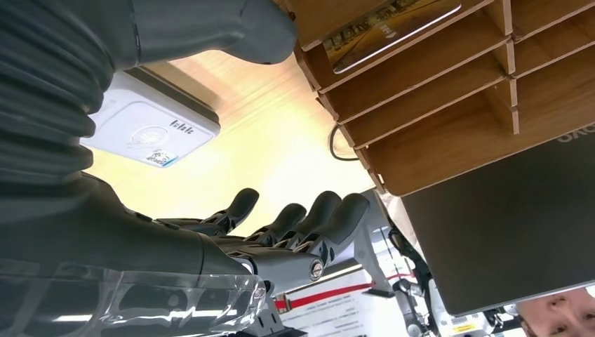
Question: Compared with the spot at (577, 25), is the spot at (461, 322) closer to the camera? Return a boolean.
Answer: False

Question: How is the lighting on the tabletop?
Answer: Very bright, somewhat washed out

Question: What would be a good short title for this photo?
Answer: Robot hand beside a wooden rack

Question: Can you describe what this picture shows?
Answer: A dark robotic hand reaches over a bright, light wood table that holds a white box-shaped device and a brown divided wooden rack, with part of a person's face in the bottom right corner.

